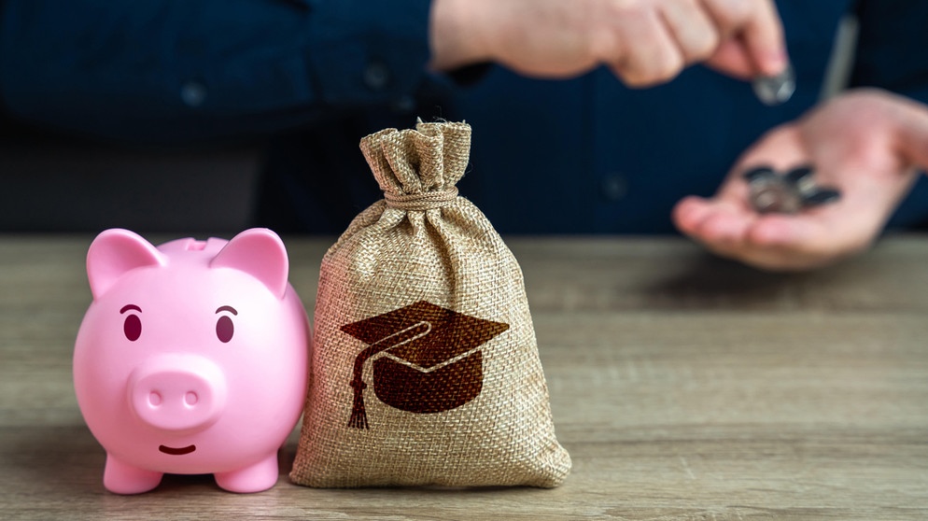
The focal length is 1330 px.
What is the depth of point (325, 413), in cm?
55.7
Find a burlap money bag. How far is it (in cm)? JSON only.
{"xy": [425, 340], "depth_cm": 54.5}
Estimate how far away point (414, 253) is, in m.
0.549
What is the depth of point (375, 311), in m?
0.546
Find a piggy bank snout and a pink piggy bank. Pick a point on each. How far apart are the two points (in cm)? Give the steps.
Piggy bank snout: at (177, 392), depth ≈ 52.5 cm
Pink piggy bank: at (191, 358), depth ≈ 53.0 cm
Gap in the image plane ≈ 1.4 cm
Depth gap = 53.0 - 52.5 = 0.5 cm
Distance = sqrt(gap in the image plane^2 + depth gap^2) = sqrt(1.4^2 + 0.5^2) = 1.5 cm
